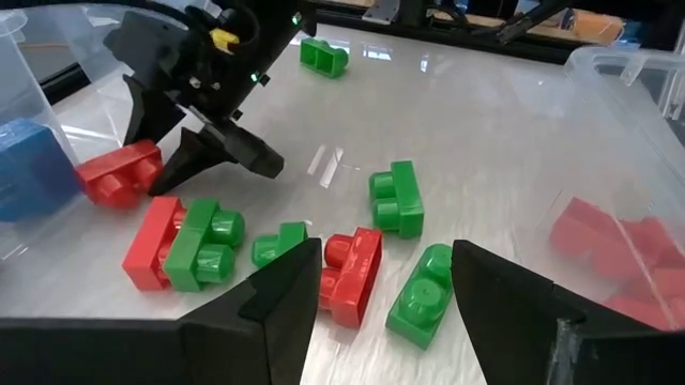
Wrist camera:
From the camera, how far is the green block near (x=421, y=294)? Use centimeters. ~21.7 centimetres
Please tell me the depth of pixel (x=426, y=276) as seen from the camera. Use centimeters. ~23.4 centimetres
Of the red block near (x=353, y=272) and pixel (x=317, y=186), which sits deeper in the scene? pixel (x=317, y=186)
